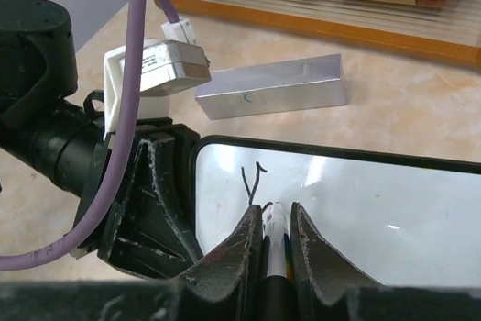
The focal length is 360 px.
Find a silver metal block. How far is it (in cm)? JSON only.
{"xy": [303, 83], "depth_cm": 37.8}
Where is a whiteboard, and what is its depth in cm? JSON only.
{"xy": [415, 226], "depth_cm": 19.3}
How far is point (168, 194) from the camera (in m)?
0.24
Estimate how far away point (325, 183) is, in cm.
20.9
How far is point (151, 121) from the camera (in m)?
0.25
